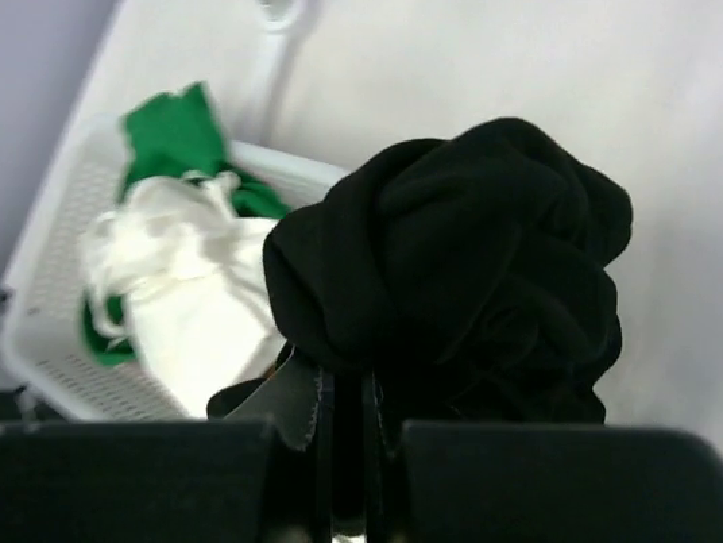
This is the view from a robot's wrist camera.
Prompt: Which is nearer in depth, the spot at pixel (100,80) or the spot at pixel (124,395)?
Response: spot at pixel (124,395)

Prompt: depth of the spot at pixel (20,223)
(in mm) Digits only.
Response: 740

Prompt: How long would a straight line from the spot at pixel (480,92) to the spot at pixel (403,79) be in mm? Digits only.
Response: 77

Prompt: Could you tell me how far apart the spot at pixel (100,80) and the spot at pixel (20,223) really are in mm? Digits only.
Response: 238

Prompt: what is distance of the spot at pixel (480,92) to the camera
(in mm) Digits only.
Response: 459

